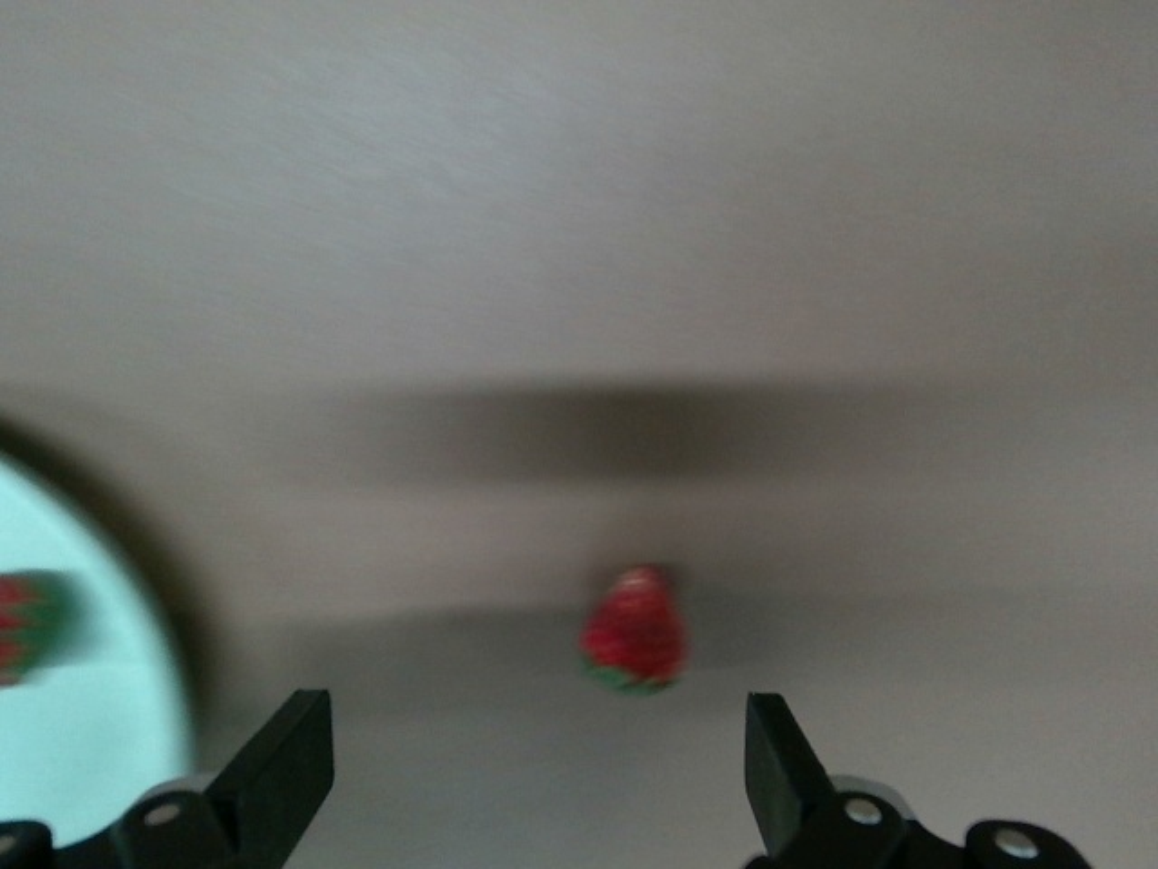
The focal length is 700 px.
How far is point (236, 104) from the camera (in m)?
0.186
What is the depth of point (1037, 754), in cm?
24.9
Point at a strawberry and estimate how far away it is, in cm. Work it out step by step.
Location: (634, 643)
Edges: (616, 583), (648, 691)
Span in pixels = √((648 − 616)² + (691 − 583)²) = 113 px
Physical span ≈ 3.3 cm
Distance from the camera = focal length × physical span / span in pixels = 700 × 3.3 / 113 = 20.4 cm
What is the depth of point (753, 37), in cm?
19.0
